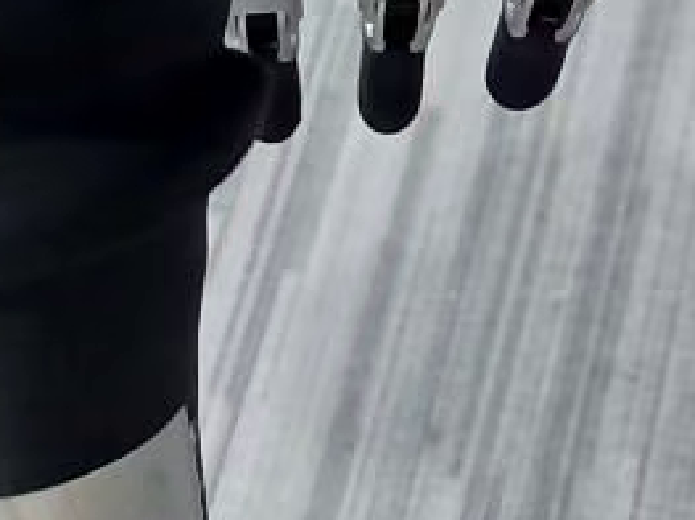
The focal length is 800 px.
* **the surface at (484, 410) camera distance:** 600 millimetres
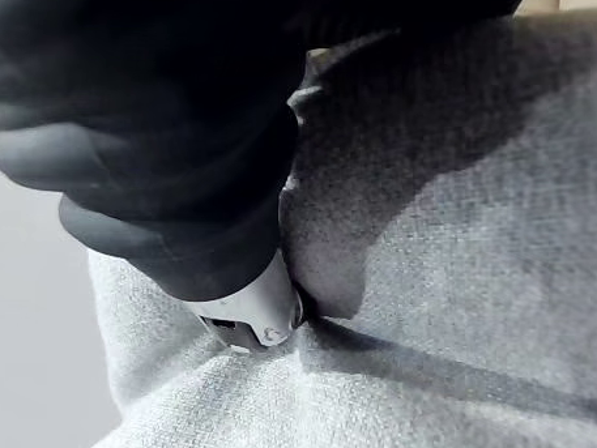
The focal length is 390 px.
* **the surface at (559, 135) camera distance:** 67 millimetres
